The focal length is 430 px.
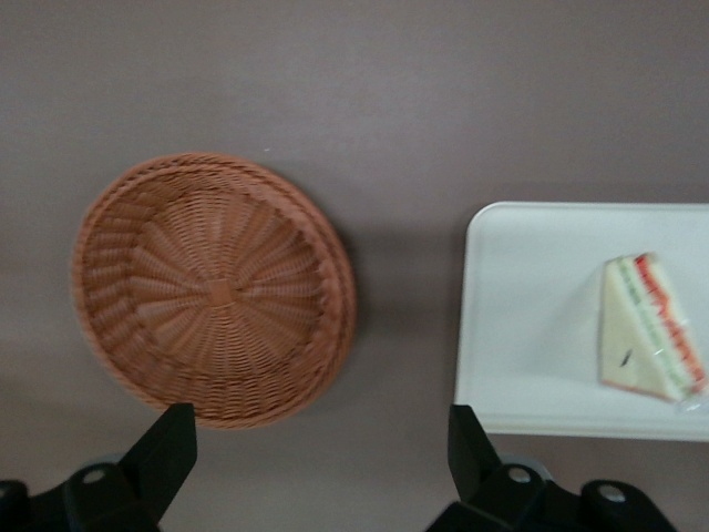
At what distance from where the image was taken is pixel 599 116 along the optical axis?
417mm

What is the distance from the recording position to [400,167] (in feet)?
1.446

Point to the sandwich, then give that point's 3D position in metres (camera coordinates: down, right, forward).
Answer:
[648,326], at (0.053, 0.284, 0.417)

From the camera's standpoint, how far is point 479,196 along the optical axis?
443 millimetres

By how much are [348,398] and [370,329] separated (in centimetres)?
9.1

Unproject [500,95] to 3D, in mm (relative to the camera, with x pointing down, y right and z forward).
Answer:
(-172, 139, 418)

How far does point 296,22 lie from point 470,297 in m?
0.329

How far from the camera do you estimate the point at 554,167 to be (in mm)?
431

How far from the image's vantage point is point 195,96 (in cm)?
43.5

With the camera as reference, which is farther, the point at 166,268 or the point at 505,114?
the point at 166,268

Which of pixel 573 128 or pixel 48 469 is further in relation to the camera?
pixel 48 469

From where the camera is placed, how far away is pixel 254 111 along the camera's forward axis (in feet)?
1.428

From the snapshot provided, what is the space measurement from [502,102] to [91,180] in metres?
0.438

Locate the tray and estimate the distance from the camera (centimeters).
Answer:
[533, 333], 47.4 centimeters

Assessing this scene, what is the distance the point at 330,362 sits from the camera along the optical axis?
43.8cm

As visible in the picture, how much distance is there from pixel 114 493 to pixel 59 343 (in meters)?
0.520

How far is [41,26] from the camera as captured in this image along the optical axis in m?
0.428

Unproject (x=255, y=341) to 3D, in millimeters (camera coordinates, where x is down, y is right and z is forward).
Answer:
(80, -116, 488)

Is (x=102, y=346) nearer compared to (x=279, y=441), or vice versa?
(x=102, y=346)

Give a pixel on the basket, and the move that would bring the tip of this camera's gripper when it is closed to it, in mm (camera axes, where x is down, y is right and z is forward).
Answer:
(211, 290), offset (-31, -151, 313)
